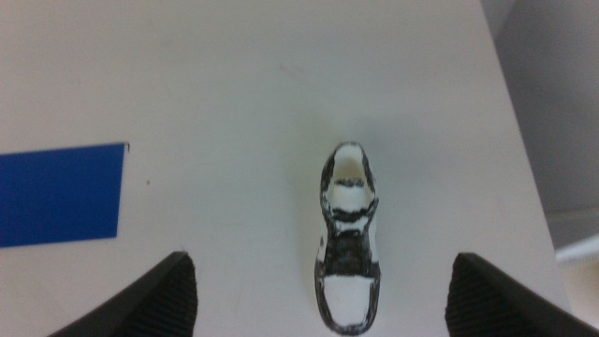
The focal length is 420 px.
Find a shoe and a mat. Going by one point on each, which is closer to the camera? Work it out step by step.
Shoe: pixel (348, 237), depth: about 32.0 cm
Mat: pixel (59, 191), depth: about 41.9 cm
Depths: 32.0 < 41.9
Answer: shoe
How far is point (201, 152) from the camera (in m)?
0.42
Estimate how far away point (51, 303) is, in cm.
37.8
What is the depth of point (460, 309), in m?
0.11
